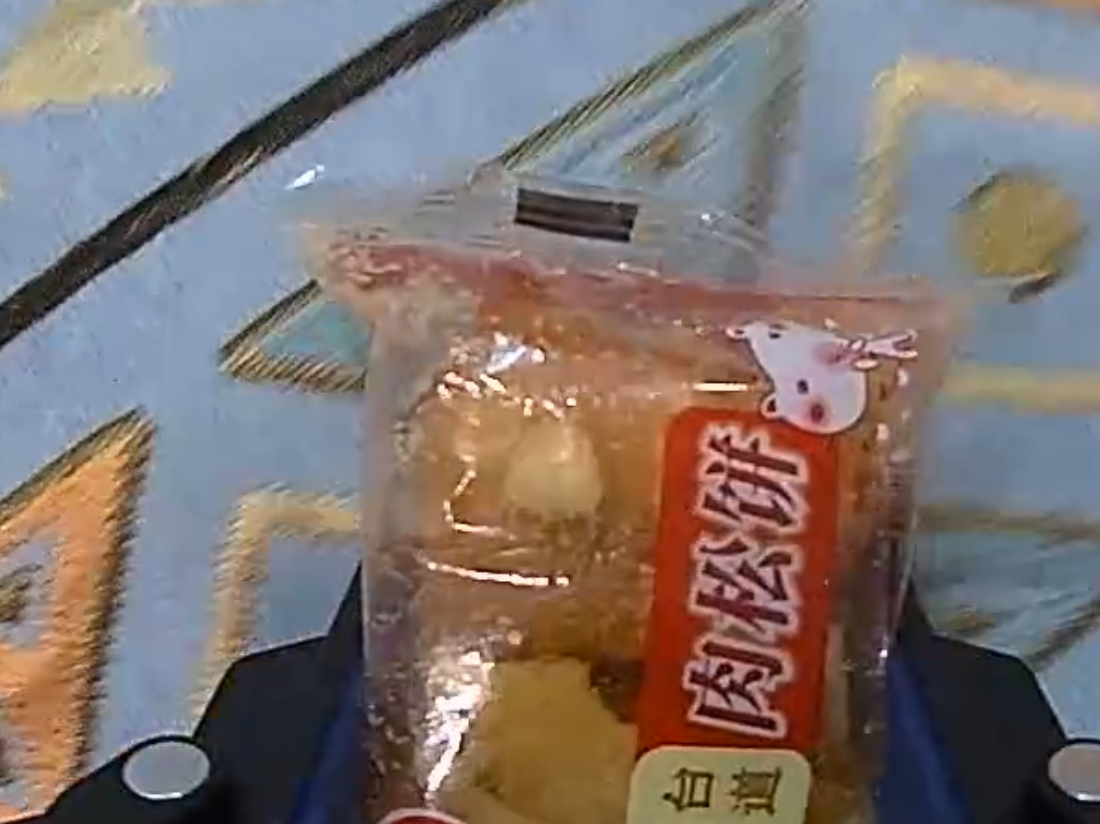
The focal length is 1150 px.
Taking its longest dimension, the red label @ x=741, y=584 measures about 3 centimetres.
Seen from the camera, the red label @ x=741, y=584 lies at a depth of 10 centimetres.
